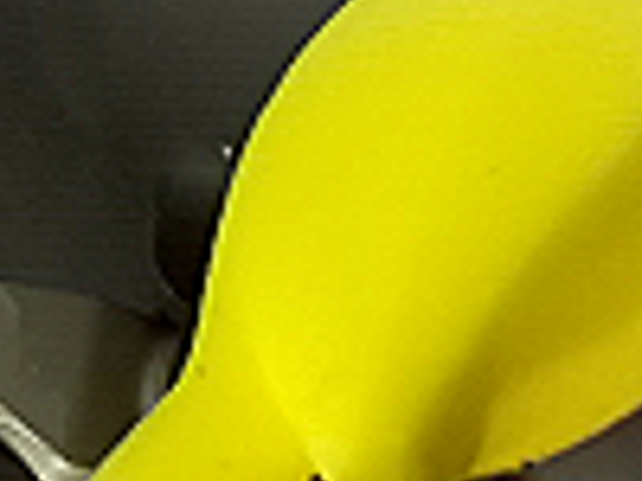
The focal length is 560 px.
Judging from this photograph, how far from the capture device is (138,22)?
9.61 inches

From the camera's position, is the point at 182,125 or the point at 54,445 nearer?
the point at 54,445

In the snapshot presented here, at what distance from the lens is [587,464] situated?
0.646 ft

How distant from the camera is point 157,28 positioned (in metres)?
0.24

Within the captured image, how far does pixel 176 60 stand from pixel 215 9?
2.9 cm

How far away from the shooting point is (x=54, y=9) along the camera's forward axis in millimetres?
263

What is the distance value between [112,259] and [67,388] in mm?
119

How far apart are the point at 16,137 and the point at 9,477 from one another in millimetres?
242

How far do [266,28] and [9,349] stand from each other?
0.507 feet

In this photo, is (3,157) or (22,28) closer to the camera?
(22,28)

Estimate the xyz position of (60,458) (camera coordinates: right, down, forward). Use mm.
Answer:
(-83, 70, 172)

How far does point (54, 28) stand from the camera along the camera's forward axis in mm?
267

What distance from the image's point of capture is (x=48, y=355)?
19.0 centimetres

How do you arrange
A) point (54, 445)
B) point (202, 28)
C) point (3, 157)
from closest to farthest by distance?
point (54, 445) → point (202, 28) → point (3, 157)

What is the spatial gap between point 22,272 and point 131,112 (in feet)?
0.53

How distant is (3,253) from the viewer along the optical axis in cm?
35.9

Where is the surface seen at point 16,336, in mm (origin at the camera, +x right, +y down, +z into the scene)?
(-108, 34, 189)

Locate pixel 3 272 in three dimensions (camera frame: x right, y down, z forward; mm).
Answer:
(-215, 22, 360)

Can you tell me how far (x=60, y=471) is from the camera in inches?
6.77

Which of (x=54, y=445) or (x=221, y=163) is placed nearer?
(x=54, y=445)

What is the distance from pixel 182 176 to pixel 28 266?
169 mm

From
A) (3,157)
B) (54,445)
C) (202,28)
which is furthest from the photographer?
(3,157)

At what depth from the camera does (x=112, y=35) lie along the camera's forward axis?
252mm
